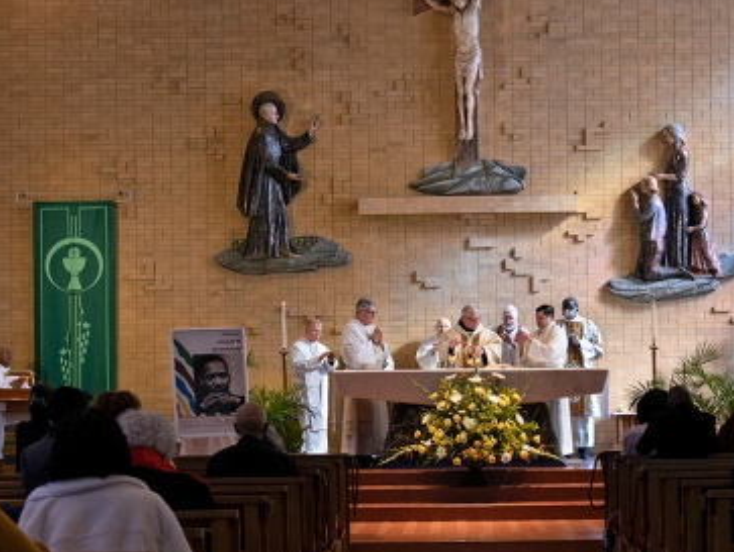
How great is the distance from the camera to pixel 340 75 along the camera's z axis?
14853 mm

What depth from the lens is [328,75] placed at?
14.9 meters

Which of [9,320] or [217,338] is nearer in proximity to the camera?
[217,338]

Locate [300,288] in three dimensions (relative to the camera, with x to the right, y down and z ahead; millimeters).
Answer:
(-614, 114, 14646)

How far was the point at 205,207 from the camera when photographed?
14795 millimetres

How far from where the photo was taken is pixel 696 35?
14624 millimetres

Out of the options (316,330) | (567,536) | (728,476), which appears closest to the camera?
(728,476)

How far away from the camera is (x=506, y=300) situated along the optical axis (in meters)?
14.6

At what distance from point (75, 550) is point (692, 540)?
249 centimetres

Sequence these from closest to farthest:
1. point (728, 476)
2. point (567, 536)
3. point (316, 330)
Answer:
point (728, 476) < point (567, 536) < point (316, 330)

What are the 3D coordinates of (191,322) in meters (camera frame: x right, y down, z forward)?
(-1.62, 0.43, 14.67)

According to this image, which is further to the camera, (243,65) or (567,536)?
(243,65)

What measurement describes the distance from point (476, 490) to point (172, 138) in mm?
5259

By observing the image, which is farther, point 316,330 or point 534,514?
point 316,330

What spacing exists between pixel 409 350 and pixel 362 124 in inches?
85.3

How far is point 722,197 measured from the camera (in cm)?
1447

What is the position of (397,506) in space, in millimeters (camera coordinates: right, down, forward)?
(219, 1663, 11346)

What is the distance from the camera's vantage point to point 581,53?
1473cm

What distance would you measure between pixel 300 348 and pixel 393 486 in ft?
7.05

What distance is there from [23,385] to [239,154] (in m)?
2.96

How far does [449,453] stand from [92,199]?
5312 mm

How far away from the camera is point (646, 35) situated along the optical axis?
14673 millimetres

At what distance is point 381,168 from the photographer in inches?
581
